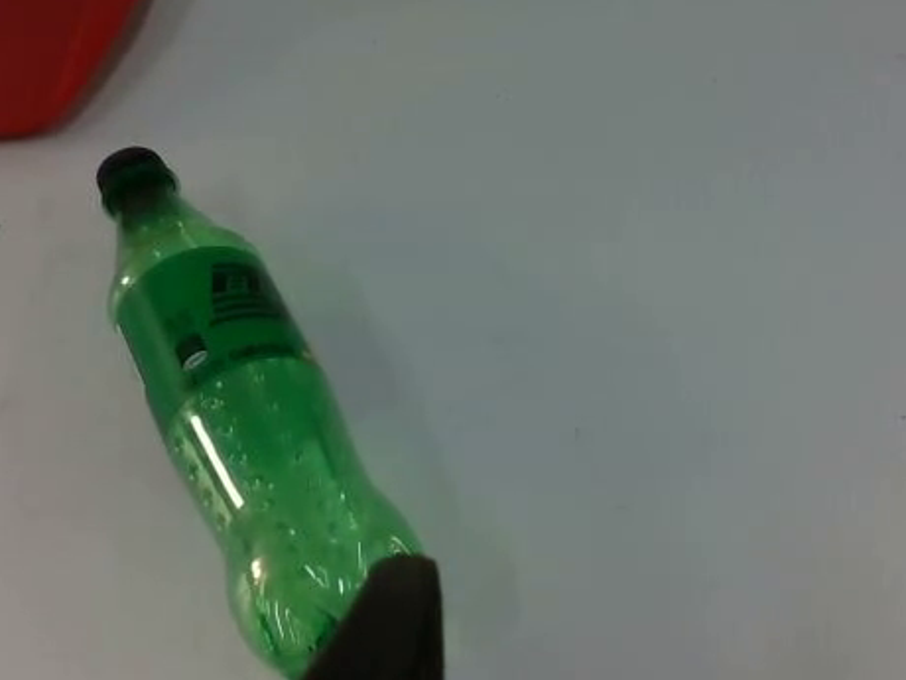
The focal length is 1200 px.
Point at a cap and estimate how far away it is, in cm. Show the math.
Pixel: (130, 170)
Opposite edges: (98, 188), (164, 162)
Size in the image = √((164 - 98)² + (188 - 162)²) = 71 px
Actual size ≈ 2.9 cm
Distance from the camera = focal length · actual size / size in the image = 1200 · 2.9 / 71 = 49.0 cm
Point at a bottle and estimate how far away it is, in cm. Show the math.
Pixel: (245, 410)
Opposite edges: (164, 439), (312, 357)
Size in the image = √((312 - 164)² + (439 - 357)²) = 169 px
Actual size ≈ 5.7 cm
Distance from the camera = focal length · actual size / size in the image = 1200 · 5.7 / 169 = 40.5 cm
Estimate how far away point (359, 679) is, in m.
0.09
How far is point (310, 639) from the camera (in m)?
0.35
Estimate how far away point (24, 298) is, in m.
0.51
